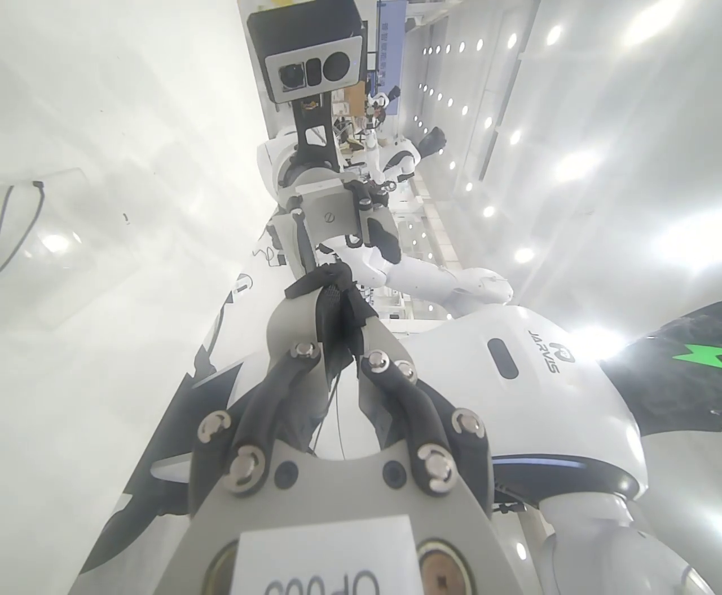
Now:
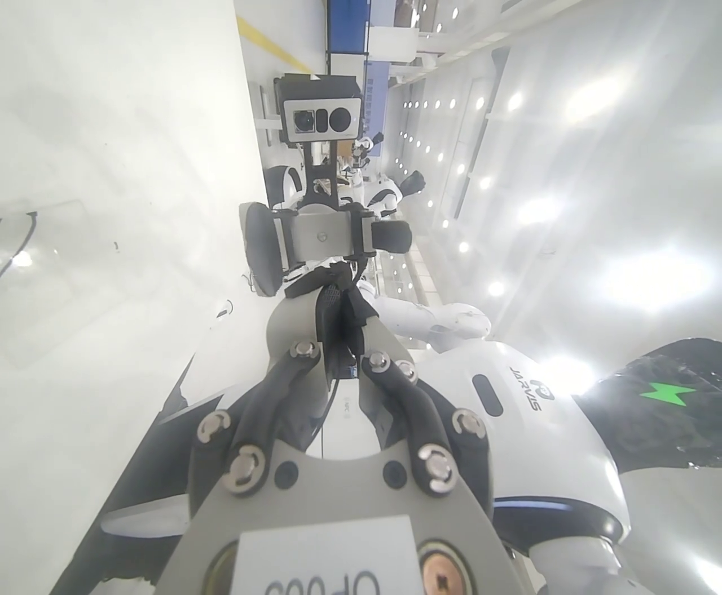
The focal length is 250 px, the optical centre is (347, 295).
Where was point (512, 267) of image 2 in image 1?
[542, 231]
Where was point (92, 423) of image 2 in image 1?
[125, 383]
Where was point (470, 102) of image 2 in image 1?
[500, 41]
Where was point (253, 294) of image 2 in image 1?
[272, 268]
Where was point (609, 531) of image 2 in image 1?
[624, 488]
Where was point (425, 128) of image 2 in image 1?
[447, 77]
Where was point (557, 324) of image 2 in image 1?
[589, 290]
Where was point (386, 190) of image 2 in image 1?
[403, 151]
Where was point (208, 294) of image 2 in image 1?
[222, 266]
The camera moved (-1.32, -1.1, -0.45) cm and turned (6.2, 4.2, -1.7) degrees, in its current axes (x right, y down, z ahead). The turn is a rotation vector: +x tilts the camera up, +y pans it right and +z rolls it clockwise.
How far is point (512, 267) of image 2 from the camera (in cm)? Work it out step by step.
In image 1: (542, 231)
Lens distortion: small
With the camera's turn undone = (542, 231) rotated by (-6.2, -4.2, 1.7) degrees = (512, 267)
Disparity in x = 512 - 512 = 0 px, too small to triangulate
Depth ≈ 466.4 cm
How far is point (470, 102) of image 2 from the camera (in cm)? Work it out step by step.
In image 1: (500, 41)
Lens distortion: small
With the camera's turn undone = (500, 41) rotated by (-6.2, -4.2, 1.7) degrees = (469, 103)
Disparity in x = 469 - 470 = -1 px, too small to triangulate
Depth ≈ 527.2 cm
